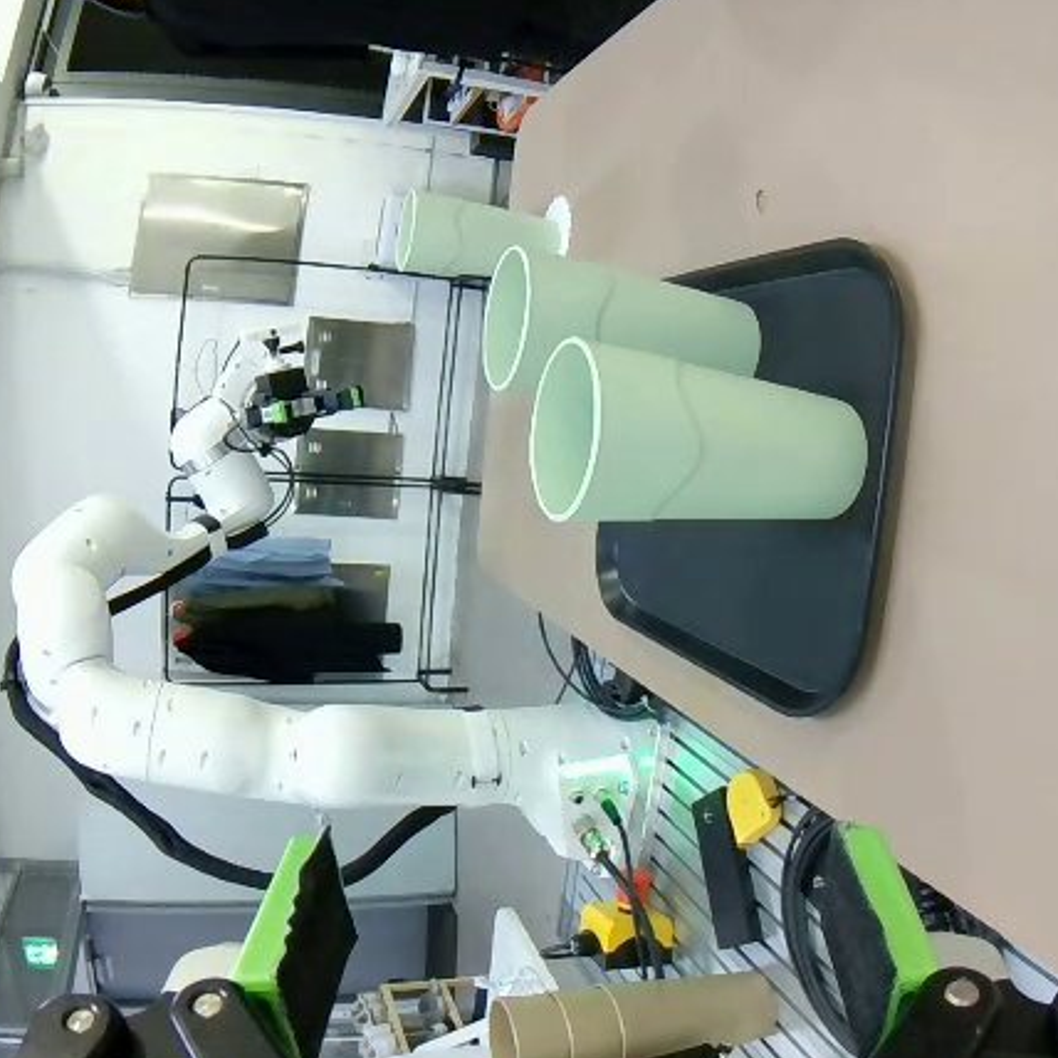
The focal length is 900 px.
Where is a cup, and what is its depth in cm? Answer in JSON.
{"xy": [641, 436], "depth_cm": 38.5}
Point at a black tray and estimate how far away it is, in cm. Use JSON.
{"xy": [762, 601], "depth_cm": 53.6}
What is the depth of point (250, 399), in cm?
106.7
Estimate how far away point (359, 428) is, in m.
4.190
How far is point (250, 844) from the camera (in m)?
4.260
